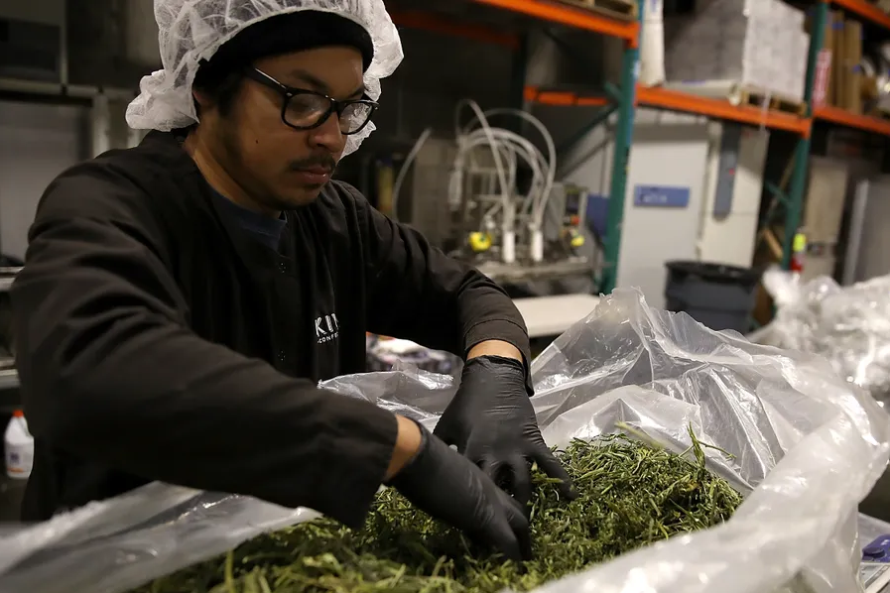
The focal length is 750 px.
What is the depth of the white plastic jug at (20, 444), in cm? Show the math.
Endpoints: (16, 409), (21, 479)
Physical size ≈ 23.9 cm
Apparent size = √((21 − 16)² + (479 − 409)²) = 70 px
Distance = focal length × physical size / apparent size = 750 × 23.9 / 70 = 256.1 cm
